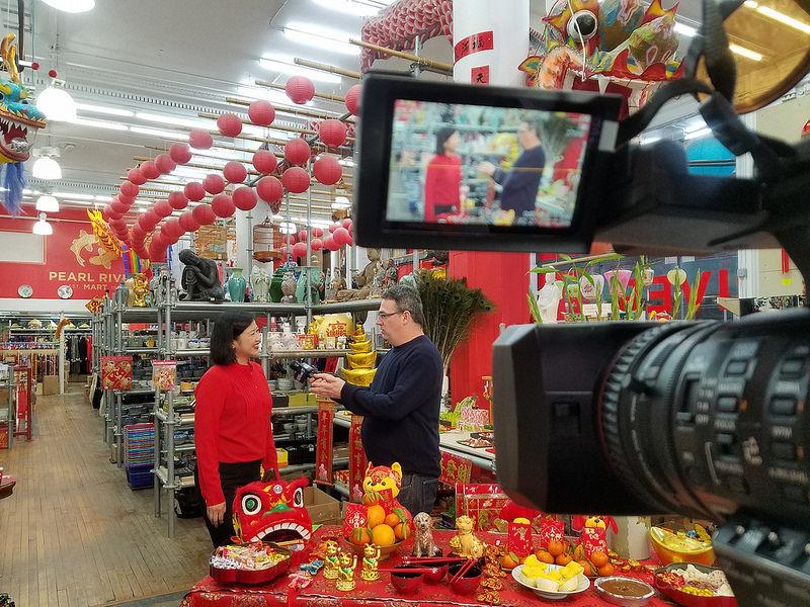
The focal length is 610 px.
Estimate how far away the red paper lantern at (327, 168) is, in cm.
569.1
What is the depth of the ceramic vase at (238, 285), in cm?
537.5
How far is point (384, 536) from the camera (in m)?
1.968
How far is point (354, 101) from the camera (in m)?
4.352
